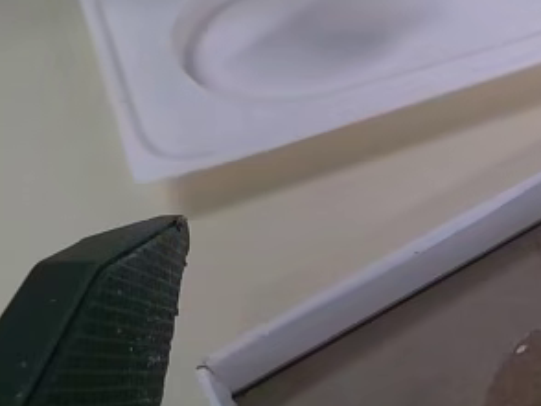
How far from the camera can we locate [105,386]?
0.07 meters

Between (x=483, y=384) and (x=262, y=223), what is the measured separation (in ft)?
0.23

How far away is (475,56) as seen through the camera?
21.1cm

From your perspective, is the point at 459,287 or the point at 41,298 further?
the point at 459,287

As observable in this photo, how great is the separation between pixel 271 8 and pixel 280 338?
0.12m

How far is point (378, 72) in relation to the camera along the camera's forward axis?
21.1cm

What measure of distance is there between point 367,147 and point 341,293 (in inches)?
2.27

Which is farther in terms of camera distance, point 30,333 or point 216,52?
point 216,52

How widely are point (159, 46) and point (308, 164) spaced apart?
59 mm

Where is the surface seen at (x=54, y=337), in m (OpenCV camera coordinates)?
(-0.019, 0.012, 0.068)

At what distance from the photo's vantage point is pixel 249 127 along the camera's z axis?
0.657ft

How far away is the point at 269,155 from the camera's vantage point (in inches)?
7.93

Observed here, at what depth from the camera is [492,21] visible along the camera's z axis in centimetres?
21.9

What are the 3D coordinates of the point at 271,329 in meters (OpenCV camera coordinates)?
(0.001, 0.026, 0.152)

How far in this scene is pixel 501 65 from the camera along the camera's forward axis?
20.5 centimetres

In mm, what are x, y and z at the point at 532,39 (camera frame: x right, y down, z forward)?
(80, -50, 212)

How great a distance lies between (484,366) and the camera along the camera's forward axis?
15.9 cm

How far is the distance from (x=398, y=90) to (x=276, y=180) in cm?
4.4

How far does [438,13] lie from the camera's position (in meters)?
0.22

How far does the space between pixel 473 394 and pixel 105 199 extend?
107 mm

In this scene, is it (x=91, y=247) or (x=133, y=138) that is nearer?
(x=91, y=247)
